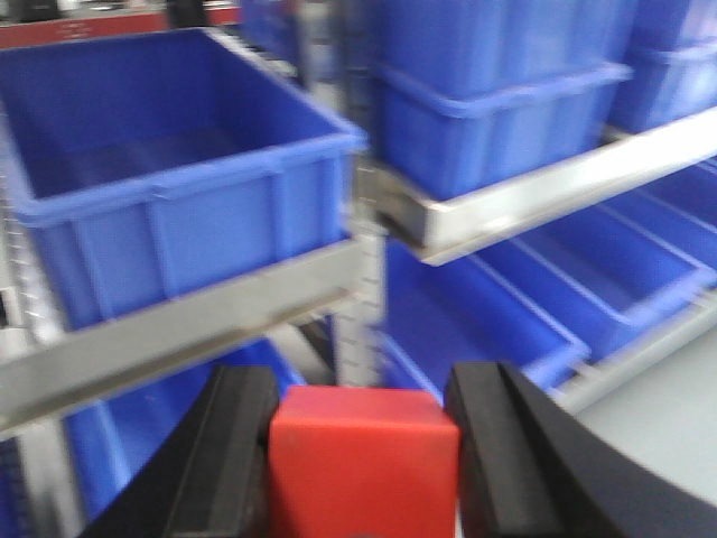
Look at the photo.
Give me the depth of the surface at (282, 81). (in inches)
31.3 inches
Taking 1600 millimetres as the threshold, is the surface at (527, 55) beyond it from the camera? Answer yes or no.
no
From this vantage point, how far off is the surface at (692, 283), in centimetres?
135.5 centimetres
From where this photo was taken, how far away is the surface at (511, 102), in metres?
0.809 metres
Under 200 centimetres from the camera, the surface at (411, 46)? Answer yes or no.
yes
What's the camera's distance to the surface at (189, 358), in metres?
0.673 metres
